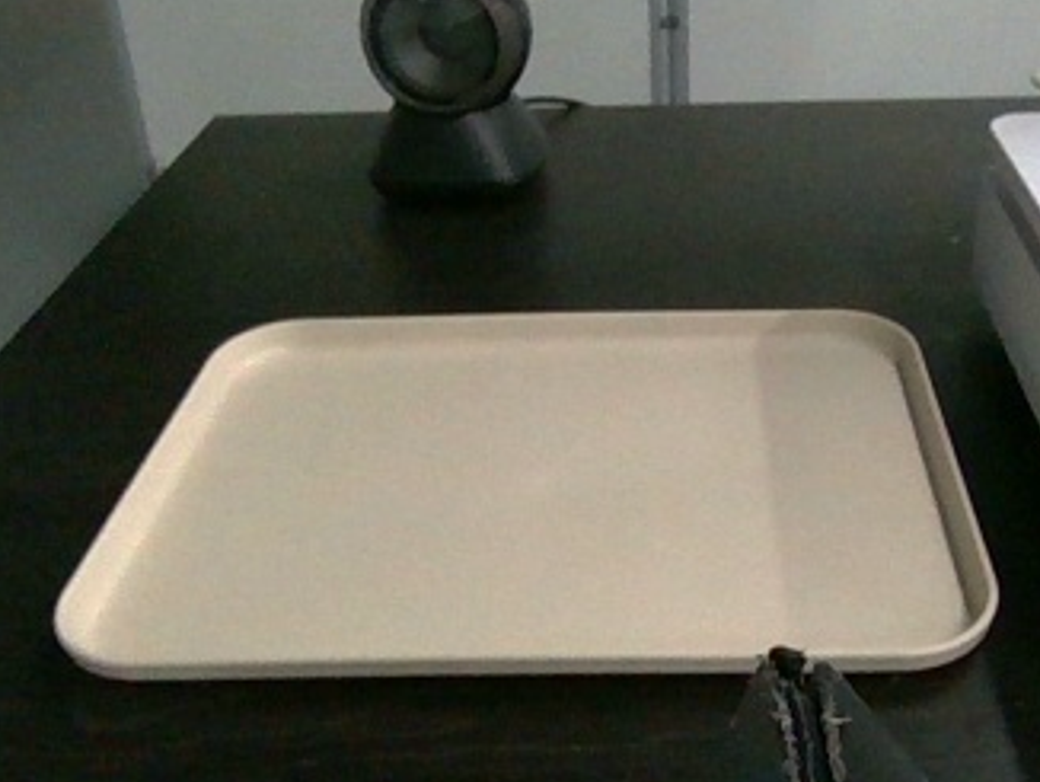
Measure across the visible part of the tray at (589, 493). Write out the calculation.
True size ≈ 30.1 cm
Edge pixels: (124, 500), (963, 488)
Size in the image = √((963 - 124)² + (500 - 488)²) = 839 px
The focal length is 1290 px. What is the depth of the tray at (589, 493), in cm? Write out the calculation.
Depth = focal length × true size / size in the image = 1290 × 30.1 / 839 = 46.3 cm
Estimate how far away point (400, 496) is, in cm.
47.8
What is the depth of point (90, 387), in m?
0.55
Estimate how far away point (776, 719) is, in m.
0.09
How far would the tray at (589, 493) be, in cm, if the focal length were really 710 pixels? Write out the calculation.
Depth = focal length × true size / size in the image = 710 × 30.1 / 839 = 25.5 cm
